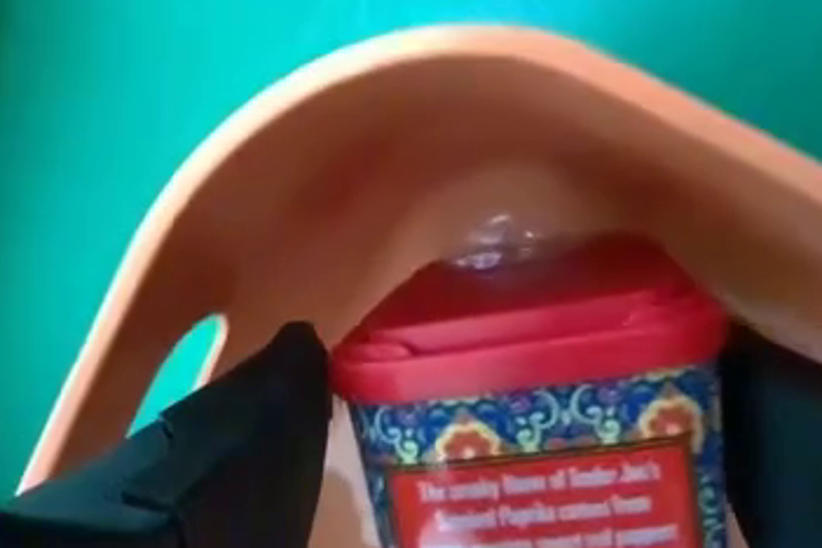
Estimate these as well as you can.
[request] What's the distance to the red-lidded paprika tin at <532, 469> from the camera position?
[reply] Approximately 0.081 metres
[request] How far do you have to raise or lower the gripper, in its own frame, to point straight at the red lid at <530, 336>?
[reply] Up: 0.017 metres
